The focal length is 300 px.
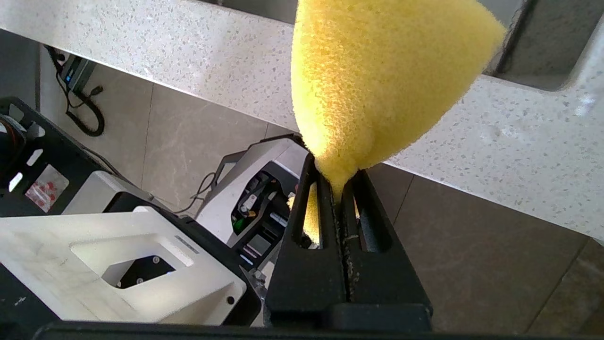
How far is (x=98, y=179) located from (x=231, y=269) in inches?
9.50

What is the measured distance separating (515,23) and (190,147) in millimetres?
1380

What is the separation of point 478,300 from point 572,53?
1164 millimetres

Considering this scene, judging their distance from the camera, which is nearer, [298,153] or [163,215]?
[163,215]

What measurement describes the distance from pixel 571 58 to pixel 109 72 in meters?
1.80

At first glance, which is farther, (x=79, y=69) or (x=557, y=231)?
(x=79, y=69)

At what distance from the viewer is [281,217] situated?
1.13 metres

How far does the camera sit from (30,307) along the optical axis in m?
0.19

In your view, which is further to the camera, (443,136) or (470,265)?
(470,265)

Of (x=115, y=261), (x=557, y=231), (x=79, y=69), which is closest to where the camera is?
(x=115, y=261)

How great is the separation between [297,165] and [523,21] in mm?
779

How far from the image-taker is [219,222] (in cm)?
119.1

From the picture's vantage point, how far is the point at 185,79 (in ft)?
1.17

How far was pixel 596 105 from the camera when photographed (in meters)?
0.24

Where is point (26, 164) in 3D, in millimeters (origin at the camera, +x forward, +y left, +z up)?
(477, 438, 6)

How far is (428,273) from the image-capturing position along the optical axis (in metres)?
1.19

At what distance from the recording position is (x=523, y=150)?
265 mm

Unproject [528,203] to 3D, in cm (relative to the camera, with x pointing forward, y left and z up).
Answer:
(27.2, -20.6, -3.2)

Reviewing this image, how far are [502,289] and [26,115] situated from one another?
4.772ft

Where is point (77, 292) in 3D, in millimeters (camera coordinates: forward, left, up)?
(220, 166, -91)

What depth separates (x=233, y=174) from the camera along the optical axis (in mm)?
1143

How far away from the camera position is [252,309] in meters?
0.42

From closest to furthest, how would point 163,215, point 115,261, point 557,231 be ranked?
point 115,261 < point 163,215 < point 557,231
